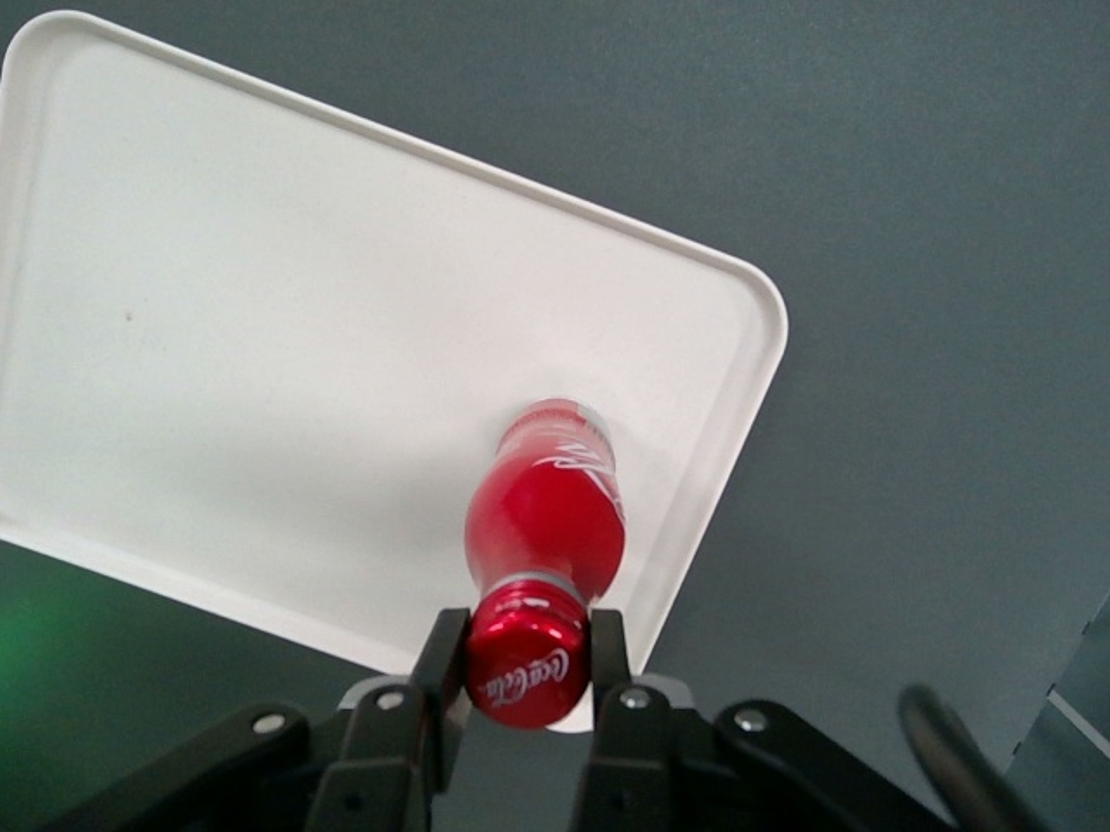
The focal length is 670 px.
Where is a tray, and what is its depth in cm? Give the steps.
Pixel: (283, 312)
Edges: (238, 619), (418, 140)
Size in pixels = √((418 - 238)² + (619 - 140)²) = 512 px
True size ≈ 26.3 cm
Depth = focal length × true size / size in pixels = 670 × 26.3 / 512 = 34.4 cm
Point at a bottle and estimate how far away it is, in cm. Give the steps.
Pixel: (545, 519)
Edges: (467, 563), (618, 563)
Size in pixels = 618 - 467 = 151 px
True size ≈ 4.6 cm
Depth = focal length × true size / size in pixels = 670 × 4.6 / 151 = 20.4 cm
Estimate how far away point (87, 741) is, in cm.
38.3
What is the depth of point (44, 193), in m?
0.313
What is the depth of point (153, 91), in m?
0.301
